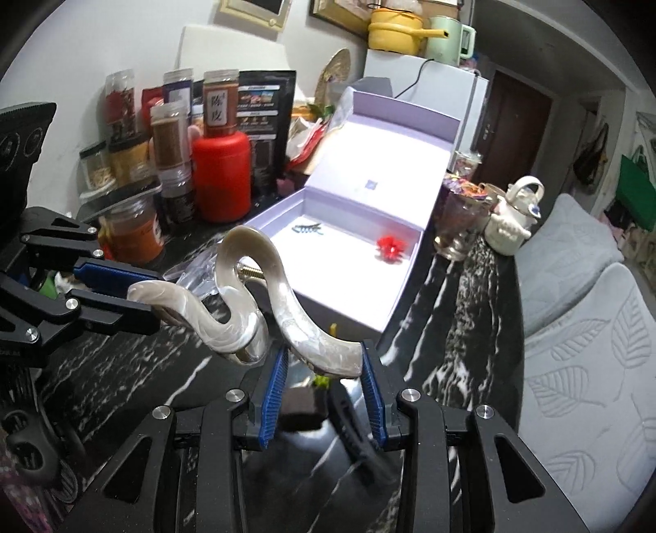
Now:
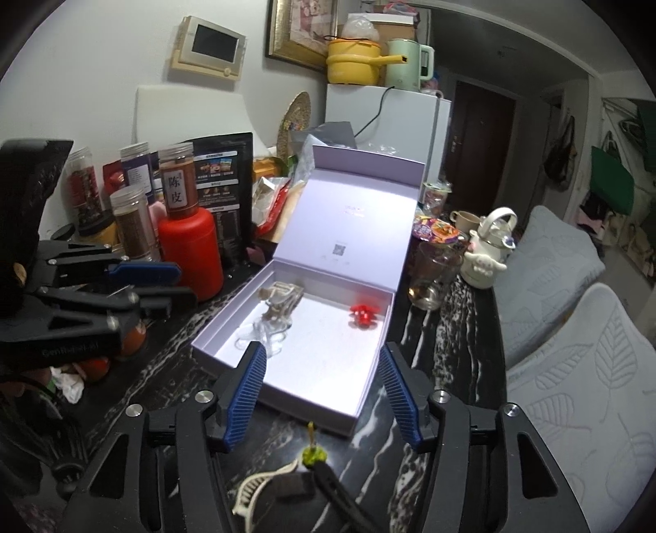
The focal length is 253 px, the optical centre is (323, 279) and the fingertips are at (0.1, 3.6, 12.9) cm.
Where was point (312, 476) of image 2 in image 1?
[325, 397]
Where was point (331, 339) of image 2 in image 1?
[357, 266]
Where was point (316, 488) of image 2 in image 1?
[327, 414]
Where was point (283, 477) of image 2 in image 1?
[293, 392]
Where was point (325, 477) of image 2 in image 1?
[339, 400]
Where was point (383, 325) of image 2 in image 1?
[409, 262]
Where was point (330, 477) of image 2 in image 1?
[345, 401]
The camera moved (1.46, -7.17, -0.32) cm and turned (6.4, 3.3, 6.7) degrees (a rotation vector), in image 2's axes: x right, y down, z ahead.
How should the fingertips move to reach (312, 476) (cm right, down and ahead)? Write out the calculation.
In image 1: (325, 397)
Lens distortion: too large to triangulate
Estimated depth ≈ 19.6 cm
Right of the camera ≈ -1.0 cm
Down from the camera ≈ 19.6 cm
From the fingertips = (right, down, depth) − fingertips = (-1.0, 19.6, 19.6) − (0.1, 3.6, 12.9) = (-1.1, 16.0, 6.7) cm
Would the fingertips close on that exact spot? no
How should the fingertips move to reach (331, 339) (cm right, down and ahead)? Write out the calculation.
In image 1: (357, 266)
Lens distortion: small
With the camera's turn undone = (357, 266) rotated by (-6.4, -3.3, -6.7) degrees = (342, 291)
Shift in y = 291 − 339 = -48 px
Pixels from centre = 291 − 279 = 12 px
Depth = (focal length × move down − pixels from centre × move ahead) / shift = (253 × (-7.17) − 12 × (-0.32)) / (-48) = (-1814.01 − (-3.84)) / (-48) = -1810.17 / (-48) = 37.7 cm
Right of the camera = (x − centre x) × depth / focal length = (331 − 323) × 37.7 / 253 = 1.2 cm
Down from the camera = (y − centre y) × depth / focal length = (339 − 279) × 37.7 / 253 = 8.9 cm
From the fingertips = (right, down, depth) − fingertips = (1.2, 8.9, 37.7) − (0.1, 3.6, 12.9) = (1.1, 5.3, 24.8) cm
Would the fingertips close on that exact spot? no
